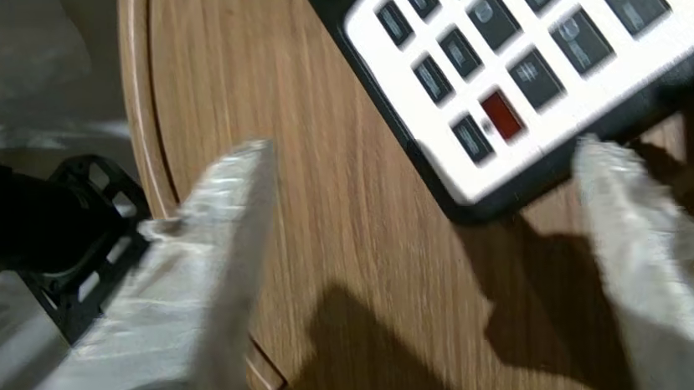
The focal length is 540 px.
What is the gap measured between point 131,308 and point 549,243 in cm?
14.5

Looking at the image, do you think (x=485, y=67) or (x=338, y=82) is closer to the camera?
(x=485, y=67)

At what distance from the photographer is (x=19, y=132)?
22.17 inches

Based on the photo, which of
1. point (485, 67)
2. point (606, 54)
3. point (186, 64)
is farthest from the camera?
point (186, 64)

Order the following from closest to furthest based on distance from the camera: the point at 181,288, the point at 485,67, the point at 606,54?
the point at 181,288 → the point at 606,54 → the point at 485,67

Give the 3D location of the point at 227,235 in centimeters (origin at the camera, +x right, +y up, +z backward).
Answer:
(-1.9, -0.7, -8.8)

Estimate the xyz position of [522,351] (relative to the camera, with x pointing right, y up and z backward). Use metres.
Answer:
(0.065, -0.058, -0.195)

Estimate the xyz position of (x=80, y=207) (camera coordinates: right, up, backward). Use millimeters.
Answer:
(-261, -12, -542)

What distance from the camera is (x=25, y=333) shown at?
788mm

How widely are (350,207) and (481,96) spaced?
0.096 meters

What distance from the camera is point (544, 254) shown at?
7.26 inches

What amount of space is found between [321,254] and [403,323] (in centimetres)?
5.0

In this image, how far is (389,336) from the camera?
23.2 cm

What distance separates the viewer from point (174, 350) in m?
0.072

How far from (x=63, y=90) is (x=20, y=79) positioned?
39mm

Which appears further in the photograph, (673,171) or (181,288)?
(673,171)

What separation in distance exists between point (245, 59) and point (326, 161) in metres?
0.068

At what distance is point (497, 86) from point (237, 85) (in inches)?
6.03

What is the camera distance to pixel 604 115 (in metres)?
0.130

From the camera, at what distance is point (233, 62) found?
0.265m

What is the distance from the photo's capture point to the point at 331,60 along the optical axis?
0.226 metres

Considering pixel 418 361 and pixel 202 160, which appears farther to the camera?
pixel 202 160

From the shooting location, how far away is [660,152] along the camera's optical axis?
0.157 meters
